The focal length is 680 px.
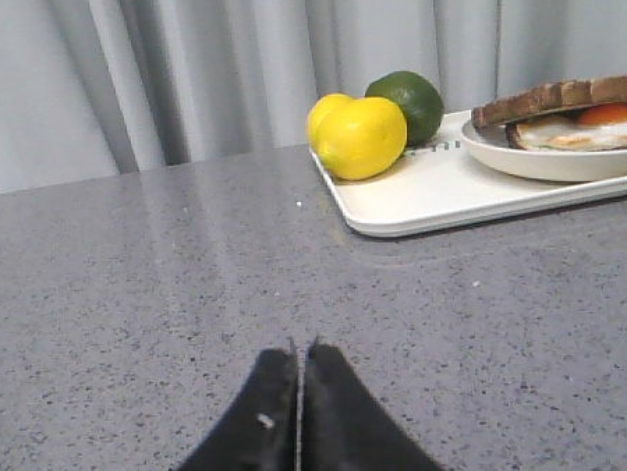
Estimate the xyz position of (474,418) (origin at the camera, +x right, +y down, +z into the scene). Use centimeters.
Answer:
(6.0, 6.8, 25.6)

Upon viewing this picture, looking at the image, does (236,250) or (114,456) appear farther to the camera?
(236,250)

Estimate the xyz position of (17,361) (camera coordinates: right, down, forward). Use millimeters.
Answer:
(-155, 66, 355)

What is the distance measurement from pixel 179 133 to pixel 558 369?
21.46 inches

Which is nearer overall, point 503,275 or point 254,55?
point 503,275

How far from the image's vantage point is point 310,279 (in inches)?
15.55

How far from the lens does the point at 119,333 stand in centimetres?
36.8

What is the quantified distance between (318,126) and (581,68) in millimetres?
354

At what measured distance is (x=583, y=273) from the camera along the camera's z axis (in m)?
0.351

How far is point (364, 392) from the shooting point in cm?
10.2

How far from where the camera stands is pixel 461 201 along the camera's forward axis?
476mm

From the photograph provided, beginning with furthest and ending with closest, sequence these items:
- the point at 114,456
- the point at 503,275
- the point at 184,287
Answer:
1. the point at 184,287
2. the point at 503,275
3. the point at 114,456

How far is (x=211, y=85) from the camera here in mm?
713

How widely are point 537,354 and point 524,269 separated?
0.277 feet

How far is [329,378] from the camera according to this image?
105mm

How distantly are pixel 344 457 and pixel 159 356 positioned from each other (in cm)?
26.9

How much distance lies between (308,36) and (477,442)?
0.541 m

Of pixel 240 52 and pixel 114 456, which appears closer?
pixel 114 456

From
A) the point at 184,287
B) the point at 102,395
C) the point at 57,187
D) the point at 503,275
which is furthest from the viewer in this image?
the point at 57,187

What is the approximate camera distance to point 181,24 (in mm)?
670

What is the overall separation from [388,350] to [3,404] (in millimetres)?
180

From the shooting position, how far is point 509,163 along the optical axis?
477 mm

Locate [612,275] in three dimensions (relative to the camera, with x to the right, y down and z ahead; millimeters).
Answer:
(149, 20, 347)
